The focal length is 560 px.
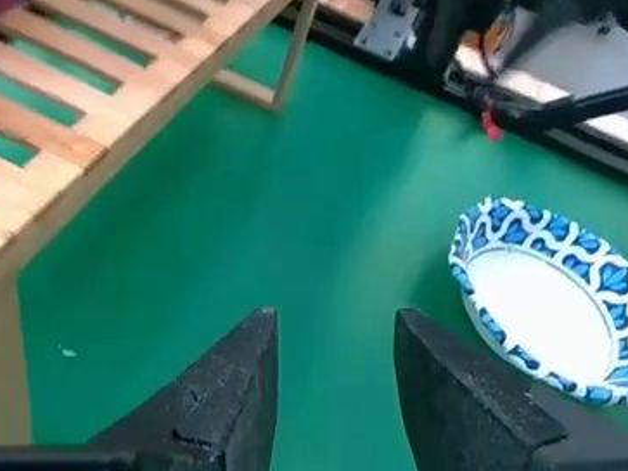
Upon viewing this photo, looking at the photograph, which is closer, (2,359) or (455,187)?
(2,359)

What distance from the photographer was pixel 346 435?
13.54 inches

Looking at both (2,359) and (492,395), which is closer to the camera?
(492,395)

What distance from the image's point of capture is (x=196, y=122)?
1.647 ft

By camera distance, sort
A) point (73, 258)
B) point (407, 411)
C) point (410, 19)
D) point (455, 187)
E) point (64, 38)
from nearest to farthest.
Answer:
point (407, 411)
point (64, 38)
point (73, 258)
point (455, 187)
point (410, 19)

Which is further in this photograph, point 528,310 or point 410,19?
point 410,19

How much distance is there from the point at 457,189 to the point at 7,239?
1.503 feet

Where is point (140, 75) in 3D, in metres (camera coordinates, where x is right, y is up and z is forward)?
(-0.074, 0.069, 0.236)

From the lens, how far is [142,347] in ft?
1.114

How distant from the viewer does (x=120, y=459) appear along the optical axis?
35mm

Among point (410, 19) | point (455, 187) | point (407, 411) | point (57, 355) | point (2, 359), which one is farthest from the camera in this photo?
point (410, 19)

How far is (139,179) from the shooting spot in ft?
1.421

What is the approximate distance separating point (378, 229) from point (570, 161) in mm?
318

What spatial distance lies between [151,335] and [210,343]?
37 mm

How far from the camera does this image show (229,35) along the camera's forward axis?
28.2cm

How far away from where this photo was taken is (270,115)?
0.542 meters

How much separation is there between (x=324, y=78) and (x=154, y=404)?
586 mm

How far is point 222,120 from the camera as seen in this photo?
0.515 meters

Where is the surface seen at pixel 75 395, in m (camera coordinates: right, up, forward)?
(-0.134, -0.090, 0.307)

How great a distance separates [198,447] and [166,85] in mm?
207

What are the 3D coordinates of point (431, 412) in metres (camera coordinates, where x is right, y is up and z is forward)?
(0.018, -0.027, 0.086)

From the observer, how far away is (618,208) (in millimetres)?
632

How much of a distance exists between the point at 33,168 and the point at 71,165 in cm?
1.2
